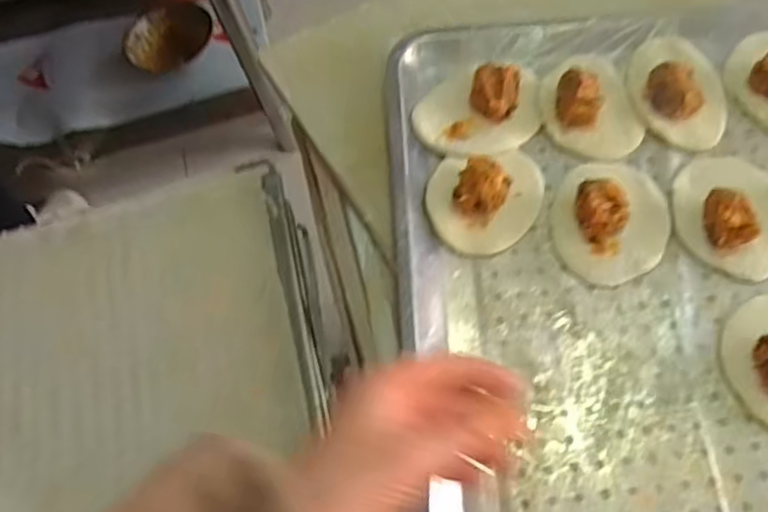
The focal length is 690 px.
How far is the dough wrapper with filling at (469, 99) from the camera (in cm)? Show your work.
Edges: (411, 111), (540, 111)
Real size ≈ 10.3 cm
Apparent size = 540 − 411 = 129 px
Depth = focal length × real size / apparent size = 690 × 10.3 / 129 = 55.1 cm
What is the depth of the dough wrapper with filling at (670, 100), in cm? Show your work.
Edges: (676, 36), (676, 147)
Real size ≈ 9.0 cm
Apparent size = 147 − 36 = 111 px
Depth = focal length × real size / apparent size = 690 × 9.0 / 111 = 55.9 cm
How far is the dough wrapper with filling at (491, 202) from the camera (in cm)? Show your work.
Edges: (424, 197), (544, 197)
Real size ≈ 9.0 cm
Apparent size = 544 − 424 = 120 px
Depth = focal length × real size / apparent size = 690 × 9.0 / 120 = 51.8 cm
